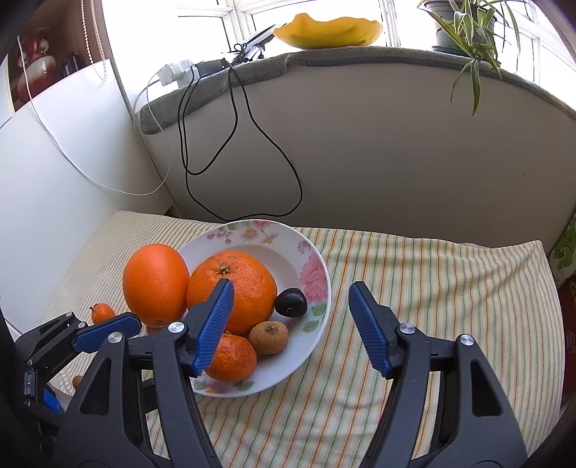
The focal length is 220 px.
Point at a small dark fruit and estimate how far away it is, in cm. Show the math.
Location: (291, 302)
Endpoints: (274, 302), (306, 302)
Apparent size = 306 - 274 = 32 px
Actual size ≈ 2.4 cm
Distance from the camera = focal length * actual size / apparent size = 220 * 2.4 / 32 = 16.5 cm
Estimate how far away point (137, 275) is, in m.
0.14
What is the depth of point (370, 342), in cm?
7.8
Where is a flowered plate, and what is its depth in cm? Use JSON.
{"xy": [291, 257], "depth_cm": 20.4}
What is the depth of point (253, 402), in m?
0.13
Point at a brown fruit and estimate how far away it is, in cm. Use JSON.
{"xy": [269, 337], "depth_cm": 13.5}
